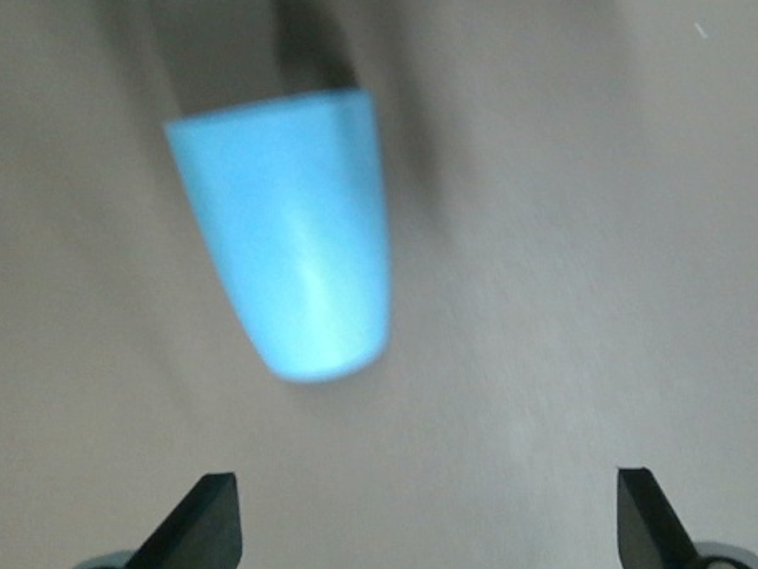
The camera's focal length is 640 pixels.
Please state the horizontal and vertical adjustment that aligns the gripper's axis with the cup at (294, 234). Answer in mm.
Left 49mm; up 57mm.
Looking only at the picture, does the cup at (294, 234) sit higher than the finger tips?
Yes.
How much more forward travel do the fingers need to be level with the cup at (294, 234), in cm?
Around 6.0cm.
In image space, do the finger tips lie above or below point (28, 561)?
Above.
